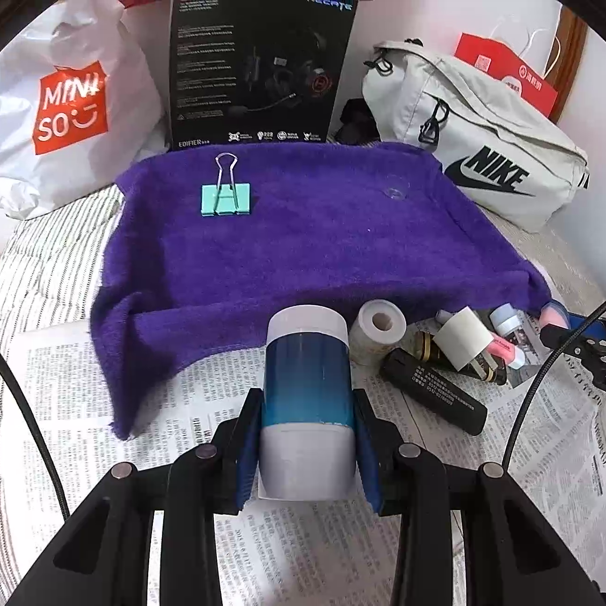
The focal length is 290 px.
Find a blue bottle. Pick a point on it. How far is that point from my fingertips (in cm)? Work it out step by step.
Where the fingertips would meet: at (305, 398), depth ≈ 13.1 cm
Blue bottle: at (306, 401), depth ≈ 9.2 cm
Ahead = object depth − fingertip depth = 9.2 − 13.1 = -3.9 cm
Right of the fingertips ≈ 0.1 cm
Down from the fingertips ≈ -0.9 cm
Total distance = √(ahead² + right² + down²) = √((-3.9)² + 0.1² + (-0.9)²) = 4.0 cm
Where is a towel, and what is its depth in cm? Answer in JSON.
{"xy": [311, 243], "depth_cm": 21.9}
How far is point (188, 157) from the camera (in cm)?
23.0
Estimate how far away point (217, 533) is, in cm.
10.6
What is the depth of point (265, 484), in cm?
8.6
